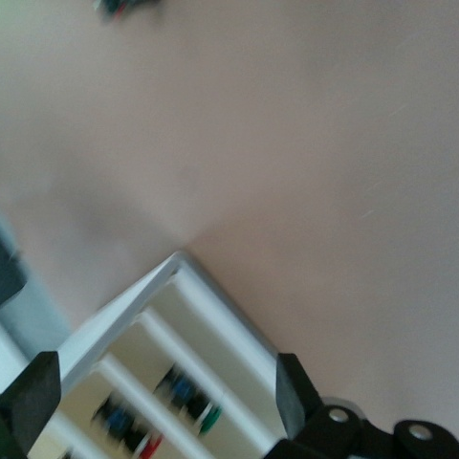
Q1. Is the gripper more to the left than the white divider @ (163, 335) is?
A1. no

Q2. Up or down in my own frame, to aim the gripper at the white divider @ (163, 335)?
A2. down

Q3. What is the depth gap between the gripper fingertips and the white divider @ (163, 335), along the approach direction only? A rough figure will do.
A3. about 9 in

